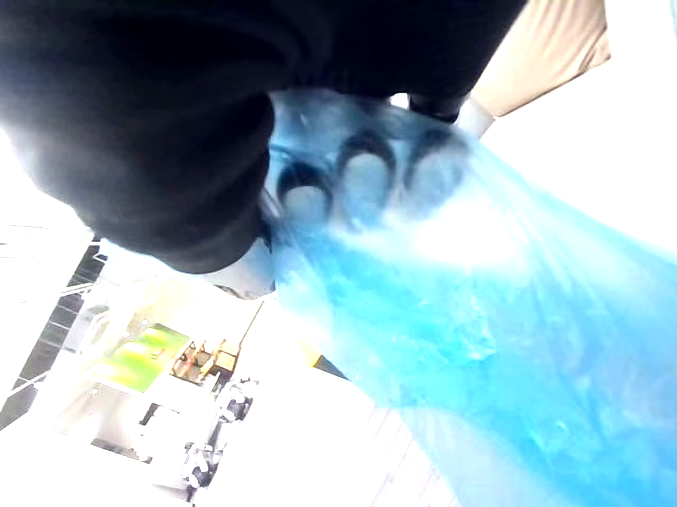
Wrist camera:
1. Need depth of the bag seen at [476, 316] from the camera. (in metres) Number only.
0.094
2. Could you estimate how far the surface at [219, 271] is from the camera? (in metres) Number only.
0.090
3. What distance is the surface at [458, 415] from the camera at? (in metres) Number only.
0.115
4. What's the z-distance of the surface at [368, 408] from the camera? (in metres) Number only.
1.637
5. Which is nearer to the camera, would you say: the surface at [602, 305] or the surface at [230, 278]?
surface at [230, 278]
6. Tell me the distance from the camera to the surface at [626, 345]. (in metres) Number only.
0.128
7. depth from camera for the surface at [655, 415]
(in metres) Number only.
0.124
